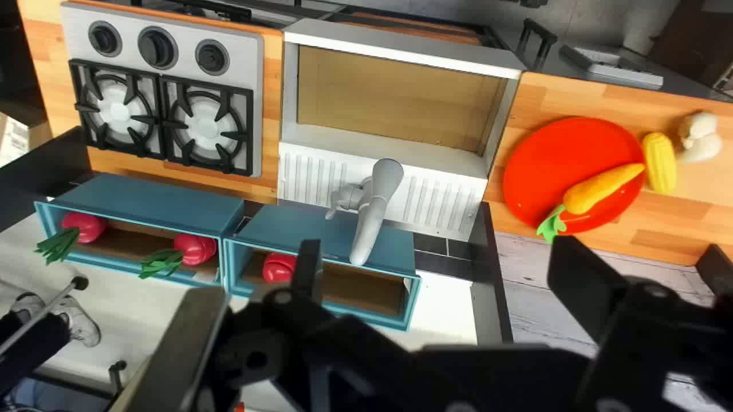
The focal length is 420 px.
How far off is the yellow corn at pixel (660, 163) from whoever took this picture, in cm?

I'd estimate 56.7 cm.

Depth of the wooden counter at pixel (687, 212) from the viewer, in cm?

It's roughly 62.2 cm from the lens.

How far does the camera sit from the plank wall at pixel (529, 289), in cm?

I'd estimate 59.7 cm.

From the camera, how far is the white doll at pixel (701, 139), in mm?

Estimated at 555 mm.

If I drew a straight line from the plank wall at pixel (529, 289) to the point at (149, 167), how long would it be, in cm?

I'd say 68.0 cm.

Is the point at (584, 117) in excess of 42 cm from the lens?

Yes.

